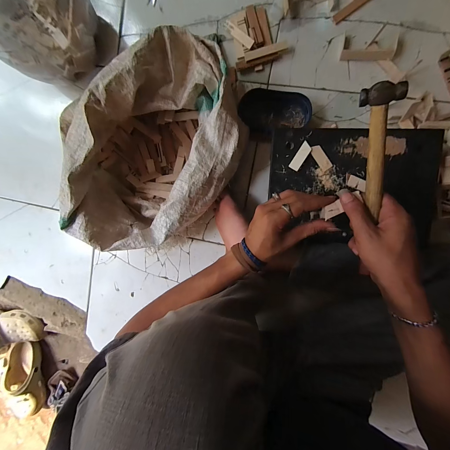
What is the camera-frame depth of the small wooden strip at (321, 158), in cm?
41.0
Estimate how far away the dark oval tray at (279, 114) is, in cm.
52.7
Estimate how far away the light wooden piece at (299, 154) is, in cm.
41.5
